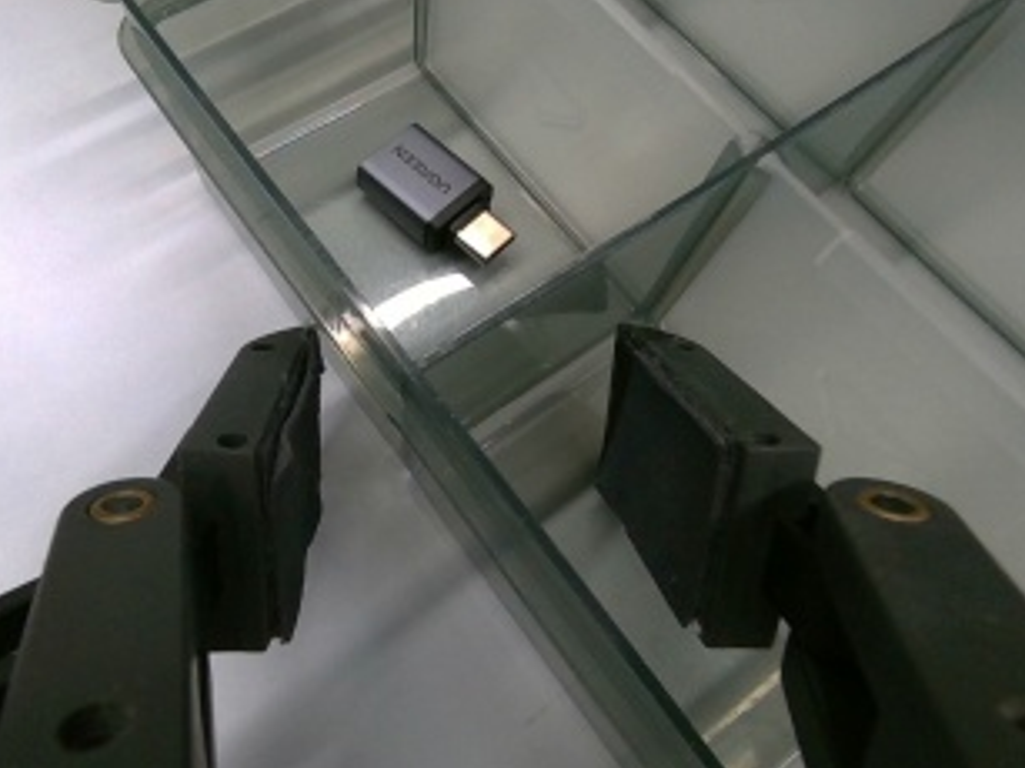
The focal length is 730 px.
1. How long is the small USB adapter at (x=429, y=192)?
Approximately 2.6cm
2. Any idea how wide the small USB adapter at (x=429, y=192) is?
Approximately 1.5cm
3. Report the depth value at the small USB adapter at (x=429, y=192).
Approximately 11.8cm
